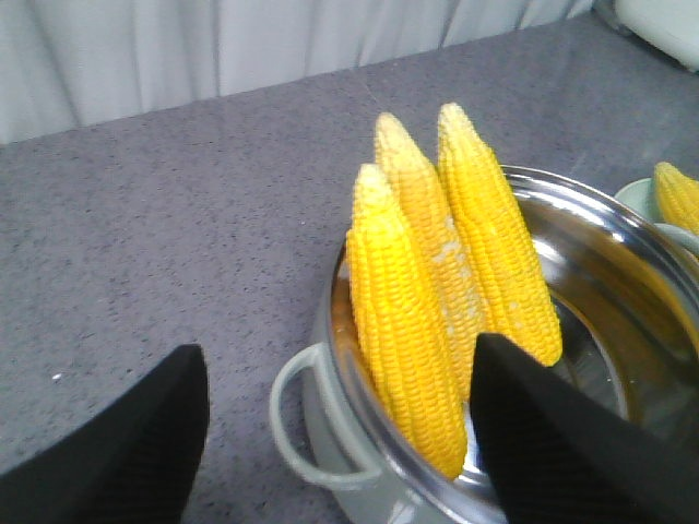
If I'm looking through this camera, how far away is the spot at (516, 58)? Report lengths in inches. No need to be exact.
The distance from the camera to the spot at (516, 58) is 29 inches.
Which is the more faraway one, the spot at (552, 134) or the spot at (211, 371)?
Of the two, the spot at (552, 134) and the spot at (211, 371), the farther is the spot at (552, 134).
Compute the depth of the spot at (580, 361) in camera coordinates. Report lengths in inches. No need to be exact.
The estimated depth of the spot at (580, 361) from the camera is 15 inches.
